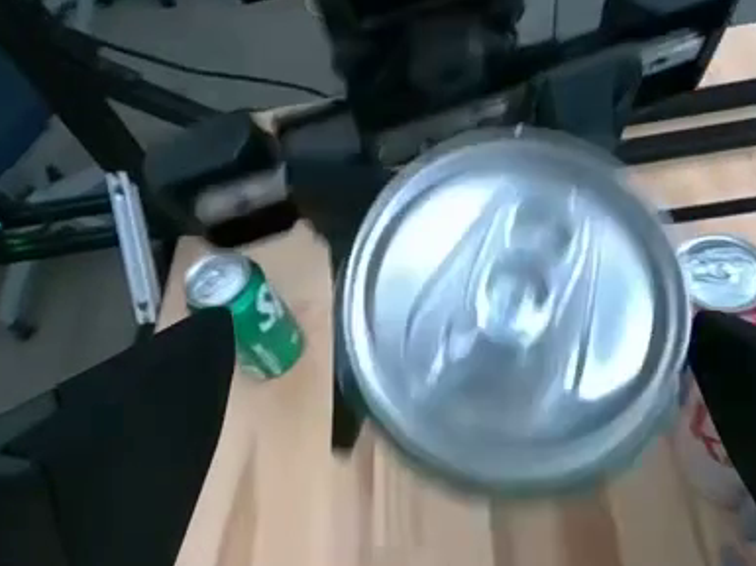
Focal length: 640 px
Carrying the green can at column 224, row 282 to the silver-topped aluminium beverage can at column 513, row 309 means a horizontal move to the right in the frame.
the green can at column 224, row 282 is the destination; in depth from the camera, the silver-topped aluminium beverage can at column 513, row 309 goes farther
